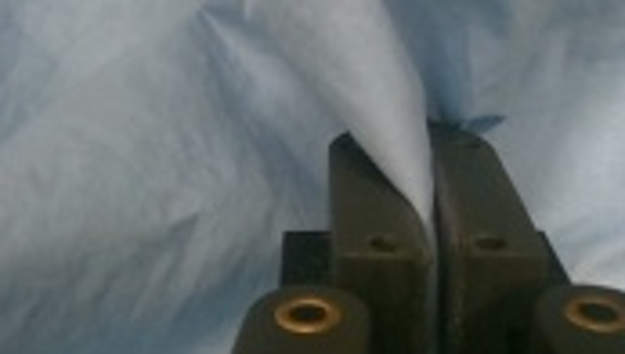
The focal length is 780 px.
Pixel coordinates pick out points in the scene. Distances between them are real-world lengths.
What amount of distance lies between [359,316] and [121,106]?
0.266ft

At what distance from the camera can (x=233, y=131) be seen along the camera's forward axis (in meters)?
0.134

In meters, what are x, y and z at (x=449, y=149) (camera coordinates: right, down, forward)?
(0.017, -0.003, 0.097)

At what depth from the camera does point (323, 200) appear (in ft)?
0.397

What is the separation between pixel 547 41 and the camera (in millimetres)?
116

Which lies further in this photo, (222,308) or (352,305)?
(222,308)

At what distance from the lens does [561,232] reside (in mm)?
113

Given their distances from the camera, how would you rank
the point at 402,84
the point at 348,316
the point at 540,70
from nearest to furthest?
the point at 348,316 < the point at 402,84 < the point at 540,70

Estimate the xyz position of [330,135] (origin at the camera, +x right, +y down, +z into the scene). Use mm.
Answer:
(3, -6, 116)

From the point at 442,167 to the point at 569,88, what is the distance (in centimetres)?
4.0

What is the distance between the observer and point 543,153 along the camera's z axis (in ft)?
0.390

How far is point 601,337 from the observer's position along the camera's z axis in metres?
0.067

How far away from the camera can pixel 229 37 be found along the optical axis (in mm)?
141

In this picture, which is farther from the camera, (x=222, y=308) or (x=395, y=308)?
(x=222, y=308)

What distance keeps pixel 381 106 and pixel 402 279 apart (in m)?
0.024

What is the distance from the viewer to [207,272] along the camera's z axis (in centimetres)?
12.0

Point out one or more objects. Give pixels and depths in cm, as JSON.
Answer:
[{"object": "light blue button shirt", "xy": [9, 160], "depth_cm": 13.3}]

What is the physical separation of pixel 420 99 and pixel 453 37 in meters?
0.020
